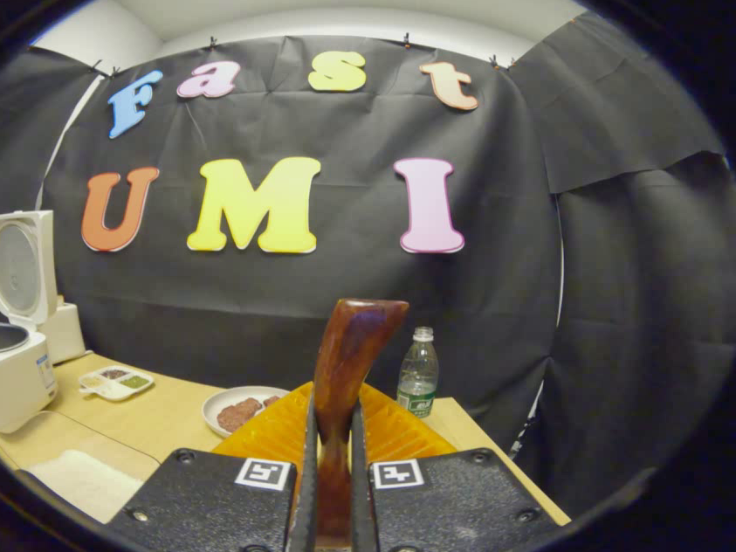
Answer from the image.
estimated depth of pixel column 506, row 417 (cm): 73
measured depth of the green-labelled bottle at column 418, row 375 (cm): 39
the wooden table at column 165, row 417 vs pixel column 285, row 206 farther: pixel column 285, row 206
far object the small divided dish at column 118, row 383 vs the brown wooden spoon at column 344, row 365: small divided dish
range to pixel column 281, row 313 (cm): 65
pixel column 221, row 89 camera distance (cm): 64
pixel column 311, row 300 camera distance (cm): 66
